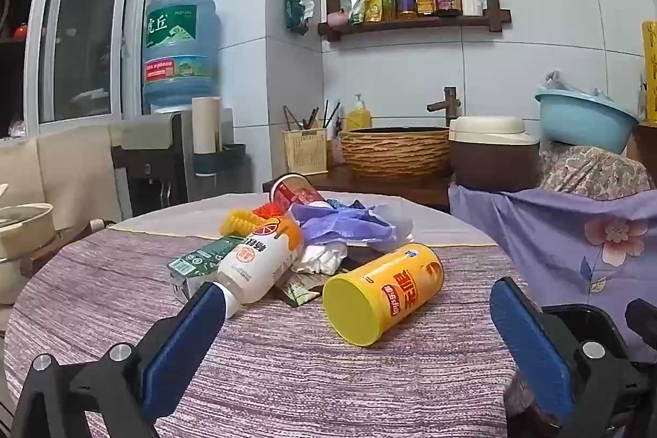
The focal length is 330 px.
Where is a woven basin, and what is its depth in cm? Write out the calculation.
Location: (390, 152)
Opposite edges: (395, 128), (395, 179)
Size in pixels = 179 - 128 = 51 px
Actual size ≈ 14.1 cm
Distance from the camera = focal length × actual size / size in pixels = 330 × 14.1 / 51 = 91.2 cm
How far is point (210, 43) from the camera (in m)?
0.987
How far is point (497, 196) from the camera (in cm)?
75.2
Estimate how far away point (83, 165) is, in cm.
81.6
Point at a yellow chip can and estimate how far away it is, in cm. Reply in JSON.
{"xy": [366, 299], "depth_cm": 26.0}
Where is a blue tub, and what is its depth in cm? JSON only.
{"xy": [572, 118], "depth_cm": 75.0}
